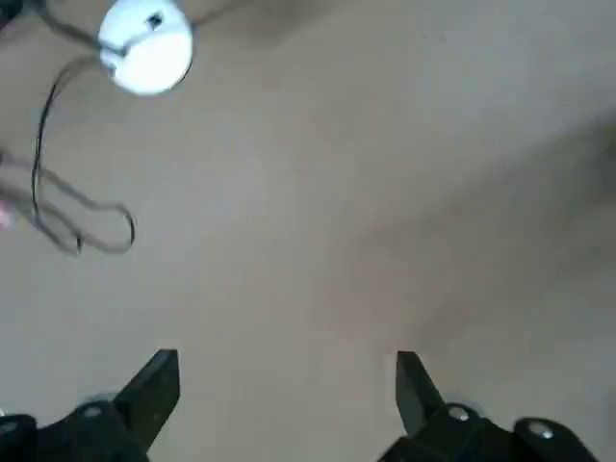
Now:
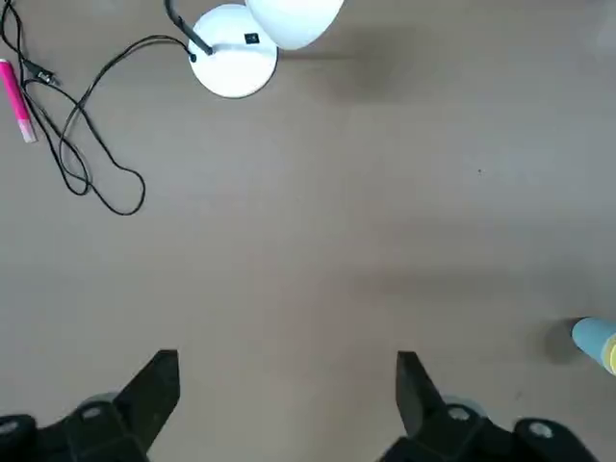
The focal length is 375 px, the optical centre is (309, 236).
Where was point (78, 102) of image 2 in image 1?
[34, 164]
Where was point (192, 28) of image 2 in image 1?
[98, 38]
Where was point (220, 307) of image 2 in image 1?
[252, 298]
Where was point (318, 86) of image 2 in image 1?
[242, 36]
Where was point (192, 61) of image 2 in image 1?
[112, 73]
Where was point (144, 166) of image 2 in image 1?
[119, 195]
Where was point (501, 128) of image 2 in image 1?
out of view
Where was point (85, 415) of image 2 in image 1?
on the gripper
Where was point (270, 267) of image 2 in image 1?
[281, 237]
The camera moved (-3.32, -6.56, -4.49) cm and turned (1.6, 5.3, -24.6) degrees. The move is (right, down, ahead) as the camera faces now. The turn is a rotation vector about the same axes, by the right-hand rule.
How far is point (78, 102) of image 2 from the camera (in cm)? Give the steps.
In image 1: (34, 164)
Lens distortion: small
Without the rotation = (34, 164) rotated by (-1.6, -5.3, 24.6) degrees = (39, 48)
Disparity in y = 48 - 102 = -54 px
Pixels from centre = 48 - 236 = -188 px
Depth = (focal length * move down - pixels from centre * move ahead) / disparity = (375 * (-6.56) - (-188) * (-4.49)) / (-54) = (-2460 - 844.12) / (-54) = -3304.12 / (-54) = 61.2 cm
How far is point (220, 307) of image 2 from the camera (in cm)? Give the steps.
In image 1: (252, 298)
Lens distortion: small
Without the rotation = (252, 298) rotated by (-1.6, -5.3, 24.6) degrees = (193, 272)
Disparity in y = 272 - 307 = -35 px
Pixels from centre = 272 - 236 = 36 px
Depth = (focal length * move down - pixels from centre * move ahead) / disparity = (375 * (-6.56) - 36 * (-4.49)) / (-35) = (-2460 - (-161.64)) / (-35) = -2298.36 / (-35) = 65.7 cm
